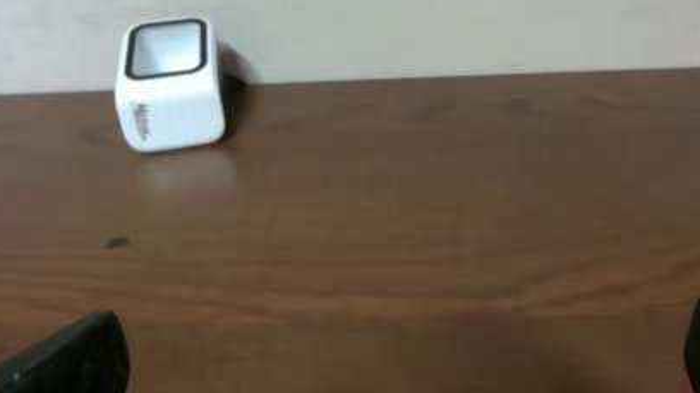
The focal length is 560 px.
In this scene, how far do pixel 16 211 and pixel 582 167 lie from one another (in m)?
0.445

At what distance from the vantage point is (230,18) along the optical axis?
577 millimetres

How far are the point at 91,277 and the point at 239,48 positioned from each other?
0.999 ft

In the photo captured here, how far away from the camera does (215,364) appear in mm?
312

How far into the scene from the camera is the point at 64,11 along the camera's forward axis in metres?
0.592

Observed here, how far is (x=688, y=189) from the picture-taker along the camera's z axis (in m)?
0.389

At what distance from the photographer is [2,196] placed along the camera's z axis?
0.478 meters

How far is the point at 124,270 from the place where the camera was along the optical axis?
385mm

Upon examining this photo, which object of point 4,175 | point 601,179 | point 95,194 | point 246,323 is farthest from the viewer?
point 4,175

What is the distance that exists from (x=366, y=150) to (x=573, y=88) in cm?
23.1

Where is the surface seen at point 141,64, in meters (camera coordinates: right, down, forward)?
(-0.185, -0.119, 0.506)

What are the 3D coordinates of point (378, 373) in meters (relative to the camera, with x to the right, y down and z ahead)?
(0.015, 0.091, 0.294)

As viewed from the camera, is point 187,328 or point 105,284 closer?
point 187,328

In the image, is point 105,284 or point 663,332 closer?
point 663,332

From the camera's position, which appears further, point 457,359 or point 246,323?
point 246,323

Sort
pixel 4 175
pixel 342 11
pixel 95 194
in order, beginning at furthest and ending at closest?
pixel 342 11
pixel 4 175
pixel 95 194

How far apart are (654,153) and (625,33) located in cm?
17.5

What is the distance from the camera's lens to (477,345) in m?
0.300

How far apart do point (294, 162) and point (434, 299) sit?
7.77 inches

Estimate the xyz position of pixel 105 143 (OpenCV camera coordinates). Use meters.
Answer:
(-0.228, -0.051, 0.539)

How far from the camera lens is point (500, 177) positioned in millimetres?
426

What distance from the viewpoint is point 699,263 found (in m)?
0.328

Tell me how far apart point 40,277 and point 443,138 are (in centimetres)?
32.0
